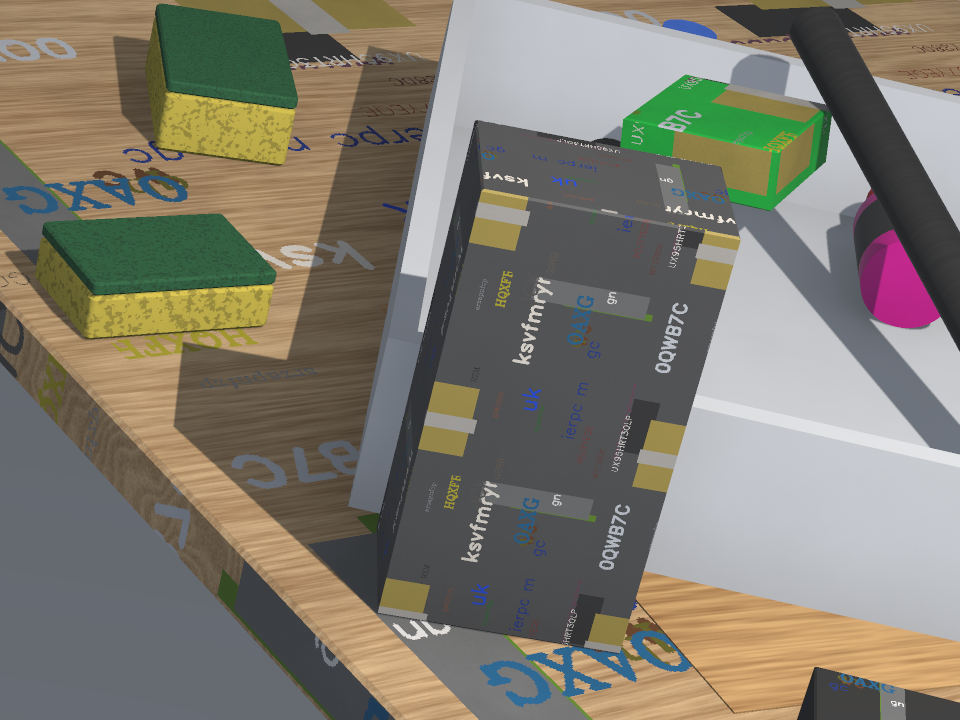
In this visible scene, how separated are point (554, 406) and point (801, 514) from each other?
0.457ft

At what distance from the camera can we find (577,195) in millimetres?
1002

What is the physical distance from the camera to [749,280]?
4.561ft

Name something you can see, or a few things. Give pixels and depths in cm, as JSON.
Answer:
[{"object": "box", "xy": [552, 386], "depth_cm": 102.6}]

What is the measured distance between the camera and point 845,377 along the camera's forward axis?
1.321 meters

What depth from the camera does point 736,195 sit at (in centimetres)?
132.6

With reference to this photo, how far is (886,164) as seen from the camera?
4.317 ft

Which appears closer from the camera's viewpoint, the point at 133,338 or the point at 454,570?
the point at 454,570

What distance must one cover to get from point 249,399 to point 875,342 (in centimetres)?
32.8

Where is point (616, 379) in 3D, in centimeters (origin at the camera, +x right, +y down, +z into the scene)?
(4.8, 0.7, 102.5)

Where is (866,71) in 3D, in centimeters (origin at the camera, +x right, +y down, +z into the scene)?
(17.9, -13.4, 136.0)

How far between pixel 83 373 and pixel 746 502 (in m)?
0.271

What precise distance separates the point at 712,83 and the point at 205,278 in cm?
30.2

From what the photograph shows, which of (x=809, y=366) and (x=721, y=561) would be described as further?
(x=809, y=366)

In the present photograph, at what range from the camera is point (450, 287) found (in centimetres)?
102.6

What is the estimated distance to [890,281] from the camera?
4.495 feet

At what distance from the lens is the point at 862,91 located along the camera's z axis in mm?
1347

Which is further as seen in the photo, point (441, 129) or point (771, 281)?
point (771, 281)
